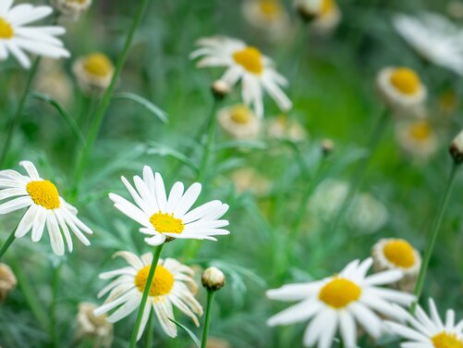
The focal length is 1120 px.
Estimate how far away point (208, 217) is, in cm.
34.1
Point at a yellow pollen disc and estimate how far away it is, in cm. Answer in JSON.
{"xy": [339, 292], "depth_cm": 32.0}
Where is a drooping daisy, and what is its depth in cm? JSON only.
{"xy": [341, 304], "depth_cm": 31.8}
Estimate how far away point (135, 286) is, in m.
0.354
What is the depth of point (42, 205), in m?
0.343
